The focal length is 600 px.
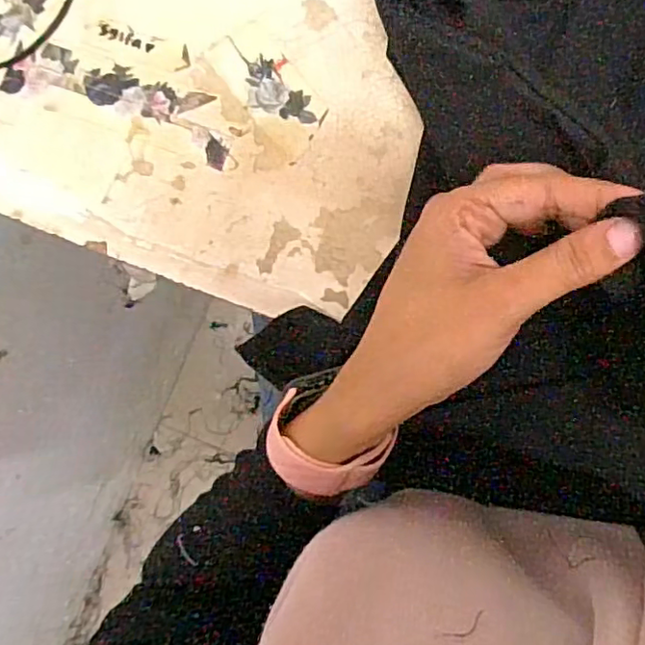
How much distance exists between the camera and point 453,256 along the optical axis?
8.89 inches

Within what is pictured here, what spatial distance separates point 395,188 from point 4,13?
1.014ft

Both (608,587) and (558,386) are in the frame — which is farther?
(558,386)

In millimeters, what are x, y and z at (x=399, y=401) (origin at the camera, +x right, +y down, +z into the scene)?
(33, 30, 236)

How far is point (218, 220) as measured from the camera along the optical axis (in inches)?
16.21

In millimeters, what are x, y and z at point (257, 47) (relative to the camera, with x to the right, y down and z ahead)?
(-41, -190, 411)

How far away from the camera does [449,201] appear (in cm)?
22.8

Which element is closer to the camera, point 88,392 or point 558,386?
point 558,386

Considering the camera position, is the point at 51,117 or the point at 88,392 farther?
the point at 88,392

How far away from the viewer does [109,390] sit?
108.0 centimetres

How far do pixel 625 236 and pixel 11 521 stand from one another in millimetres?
980

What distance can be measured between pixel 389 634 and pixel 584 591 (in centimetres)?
8.5

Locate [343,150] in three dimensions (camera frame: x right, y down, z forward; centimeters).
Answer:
(1.7, -11.5, 39.3)

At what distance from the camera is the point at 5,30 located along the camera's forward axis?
1.490ft

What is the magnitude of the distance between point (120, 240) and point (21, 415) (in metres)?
0.576

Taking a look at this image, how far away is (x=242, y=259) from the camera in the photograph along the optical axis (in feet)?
1.331

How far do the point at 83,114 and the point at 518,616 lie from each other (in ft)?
1.354

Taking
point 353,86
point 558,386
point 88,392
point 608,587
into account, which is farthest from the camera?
point 88,392

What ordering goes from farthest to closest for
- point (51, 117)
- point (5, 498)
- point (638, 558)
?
point (5, 498) > point (51, 117) > point (638, 558)

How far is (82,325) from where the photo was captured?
97.8cm

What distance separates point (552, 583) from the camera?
226mm

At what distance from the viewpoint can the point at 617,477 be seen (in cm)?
30.4

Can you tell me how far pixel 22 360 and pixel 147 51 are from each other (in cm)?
56.6
